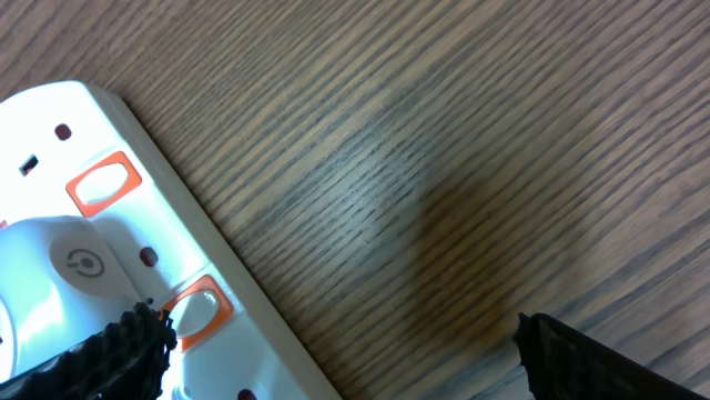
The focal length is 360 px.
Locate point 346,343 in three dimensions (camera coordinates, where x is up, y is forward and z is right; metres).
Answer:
(-0.052, 0.129, -0.002)

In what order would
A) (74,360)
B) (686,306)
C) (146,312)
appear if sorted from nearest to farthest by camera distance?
(74,360) → (146,312) → (686,306)

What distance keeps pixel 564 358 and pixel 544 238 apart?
4.9 centimetres

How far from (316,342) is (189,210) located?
67 millimetres

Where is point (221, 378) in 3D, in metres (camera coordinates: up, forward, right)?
(-0.056, 0.110, -0.040)

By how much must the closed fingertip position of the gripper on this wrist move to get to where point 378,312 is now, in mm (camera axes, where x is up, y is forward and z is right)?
(-6, 32, 10)

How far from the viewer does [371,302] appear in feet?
0.419

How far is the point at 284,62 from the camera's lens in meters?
0.138

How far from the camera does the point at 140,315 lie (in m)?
0.086

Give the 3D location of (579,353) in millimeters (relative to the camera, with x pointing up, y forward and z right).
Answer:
(-32, 73, 47)

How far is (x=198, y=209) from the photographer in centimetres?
13.7

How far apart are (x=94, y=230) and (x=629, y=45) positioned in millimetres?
178

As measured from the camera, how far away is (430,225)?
125 millimetres

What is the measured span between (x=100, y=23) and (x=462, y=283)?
182 mm

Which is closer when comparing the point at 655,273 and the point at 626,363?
the point at 626,363

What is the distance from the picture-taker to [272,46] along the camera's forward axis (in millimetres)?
140

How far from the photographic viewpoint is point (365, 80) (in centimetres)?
13.2

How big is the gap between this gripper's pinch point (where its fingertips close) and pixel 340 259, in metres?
0.038

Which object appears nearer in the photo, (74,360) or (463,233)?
(74,360)

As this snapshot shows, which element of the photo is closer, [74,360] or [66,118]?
[74,360]

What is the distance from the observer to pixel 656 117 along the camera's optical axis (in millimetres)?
114

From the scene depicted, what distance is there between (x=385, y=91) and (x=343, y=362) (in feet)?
0.324

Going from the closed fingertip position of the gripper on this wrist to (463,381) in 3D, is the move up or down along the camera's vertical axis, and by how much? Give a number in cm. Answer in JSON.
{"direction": "down", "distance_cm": 2.7}

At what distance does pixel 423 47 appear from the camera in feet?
0.423

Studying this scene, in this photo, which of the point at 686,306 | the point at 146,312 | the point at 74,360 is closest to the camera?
the point at 74,360

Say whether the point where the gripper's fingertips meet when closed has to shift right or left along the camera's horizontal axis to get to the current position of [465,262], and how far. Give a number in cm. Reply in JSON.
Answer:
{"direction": "right", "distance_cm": 3.9}

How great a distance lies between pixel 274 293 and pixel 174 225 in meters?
0.043
